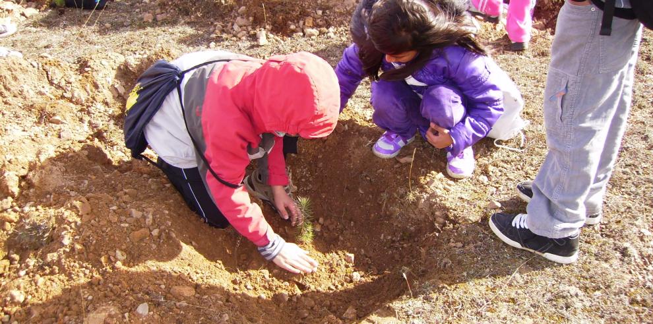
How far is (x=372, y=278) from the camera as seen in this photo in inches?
98.3

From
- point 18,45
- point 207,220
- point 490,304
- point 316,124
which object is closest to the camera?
point 316,124

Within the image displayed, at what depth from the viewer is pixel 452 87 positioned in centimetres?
241

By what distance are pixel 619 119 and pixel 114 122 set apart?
121 inches

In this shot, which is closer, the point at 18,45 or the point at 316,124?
the point at 316,124

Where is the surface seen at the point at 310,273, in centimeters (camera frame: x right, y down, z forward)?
(-10, 66, 249)

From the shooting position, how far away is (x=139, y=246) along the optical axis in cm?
220

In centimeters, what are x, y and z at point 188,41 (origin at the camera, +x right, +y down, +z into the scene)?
(-130, -113, 398)

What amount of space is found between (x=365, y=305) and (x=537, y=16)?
3717mm

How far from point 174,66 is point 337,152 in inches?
49.9

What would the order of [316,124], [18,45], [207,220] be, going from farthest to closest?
[18,45]
[207,220]
[316,124]

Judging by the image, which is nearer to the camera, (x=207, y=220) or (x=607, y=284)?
(x=607, y=284)

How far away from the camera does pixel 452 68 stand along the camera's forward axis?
7.55ft

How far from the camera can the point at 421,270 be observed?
2348 millimetres

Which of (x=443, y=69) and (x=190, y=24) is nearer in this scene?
(x=443, y=69)

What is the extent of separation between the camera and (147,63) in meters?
3.30

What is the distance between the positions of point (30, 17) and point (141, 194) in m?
3.21

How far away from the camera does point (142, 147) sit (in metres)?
2.38

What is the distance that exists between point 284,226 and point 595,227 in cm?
182

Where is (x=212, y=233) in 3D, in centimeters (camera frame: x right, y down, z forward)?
(-69, 43, 255)

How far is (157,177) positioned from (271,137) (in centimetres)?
97

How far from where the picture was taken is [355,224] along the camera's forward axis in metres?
2.78

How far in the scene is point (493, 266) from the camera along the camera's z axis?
224cm
